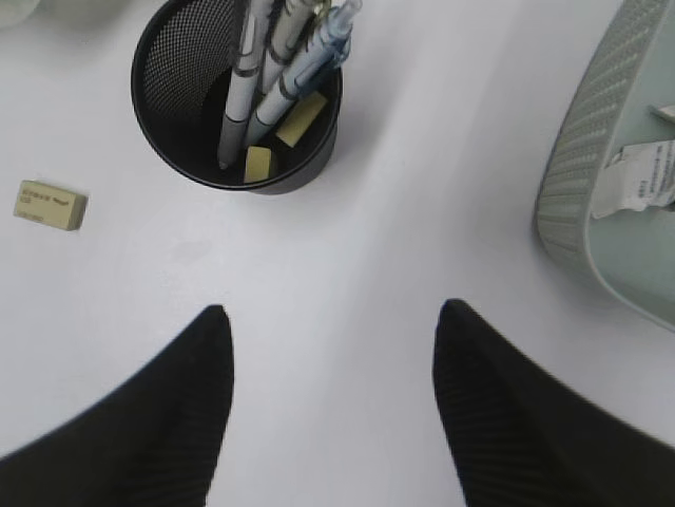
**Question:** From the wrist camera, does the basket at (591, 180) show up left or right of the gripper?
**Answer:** right

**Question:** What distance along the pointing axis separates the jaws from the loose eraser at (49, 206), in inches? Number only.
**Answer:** 7.0

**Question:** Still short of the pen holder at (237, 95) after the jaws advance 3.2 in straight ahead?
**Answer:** yep

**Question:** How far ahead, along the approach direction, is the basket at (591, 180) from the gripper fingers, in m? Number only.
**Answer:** 0.104

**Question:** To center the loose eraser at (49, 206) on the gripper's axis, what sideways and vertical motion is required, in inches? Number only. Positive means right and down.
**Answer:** (-6.2, 1.4)

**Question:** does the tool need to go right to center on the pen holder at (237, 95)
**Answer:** nope

